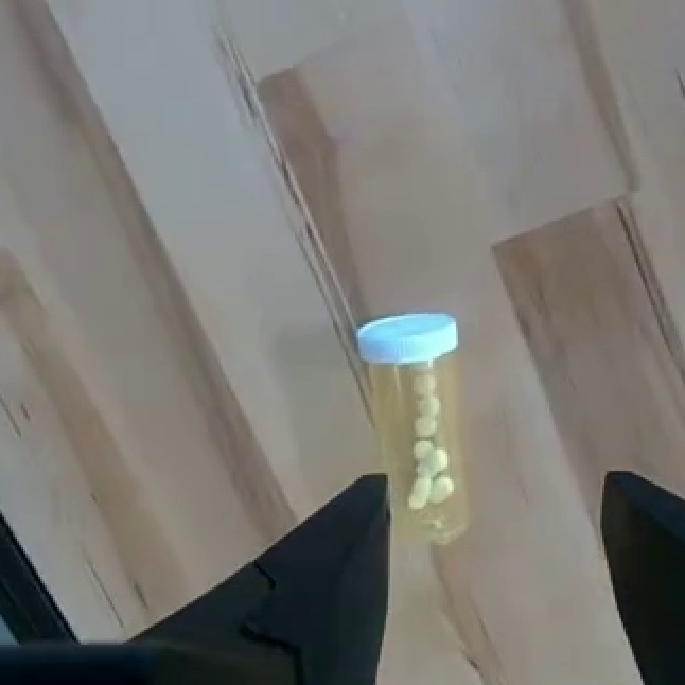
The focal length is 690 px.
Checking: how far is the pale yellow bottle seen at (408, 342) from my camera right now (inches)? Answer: 7.4
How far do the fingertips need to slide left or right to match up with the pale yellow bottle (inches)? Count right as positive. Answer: -0.8
